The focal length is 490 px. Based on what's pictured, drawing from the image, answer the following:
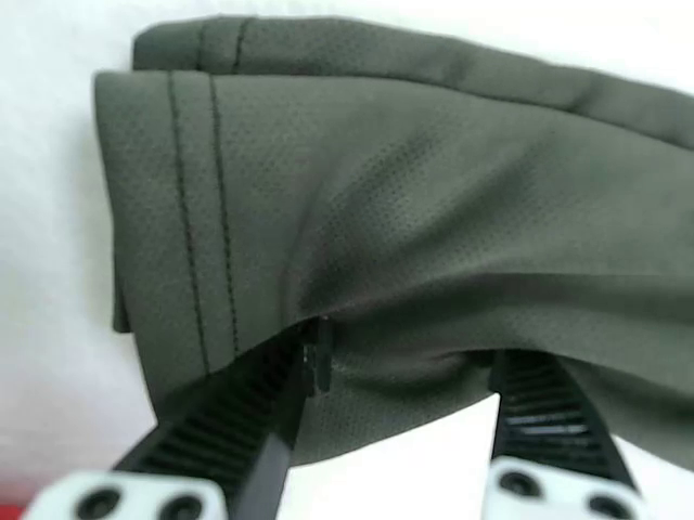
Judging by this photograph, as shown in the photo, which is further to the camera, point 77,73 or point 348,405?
point 348,405

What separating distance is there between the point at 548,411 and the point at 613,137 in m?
0.060

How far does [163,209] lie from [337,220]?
3.5 cm

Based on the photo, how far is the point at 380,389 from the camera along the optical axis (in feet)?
0.412

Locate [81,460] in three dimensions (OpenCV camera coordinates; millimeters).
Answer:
(-70, 53, 130)

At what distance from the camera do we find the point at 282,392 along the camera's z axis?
0.330 feet

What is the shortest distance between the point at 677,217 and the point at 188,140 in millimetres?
107

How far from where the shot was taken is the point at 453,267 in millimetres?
107

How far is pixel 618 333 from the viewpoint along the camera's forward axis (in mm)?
119

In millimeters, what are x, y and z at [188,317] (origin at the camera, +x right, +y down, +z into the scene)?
(-34, 12, 105)

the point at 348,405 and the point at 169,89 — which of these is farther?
the point at 348,405

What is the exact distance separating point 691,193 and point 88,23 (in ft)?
0.432

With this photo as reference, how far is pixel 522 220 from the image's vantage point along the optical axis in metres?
0.104

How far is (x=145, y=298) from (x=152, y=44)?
5.0cm

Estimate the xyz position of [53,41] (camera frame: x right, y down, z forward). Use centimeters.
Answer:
(-5.7, -4.3, 9.6)

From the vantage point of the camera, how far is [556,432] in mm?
88

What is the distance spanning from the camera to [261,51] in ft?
0.311

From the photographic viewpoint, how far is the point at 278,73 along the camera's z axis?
0.318ft

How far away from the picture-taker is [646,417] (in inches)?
5.25

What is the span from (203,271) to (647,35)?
10.4cm
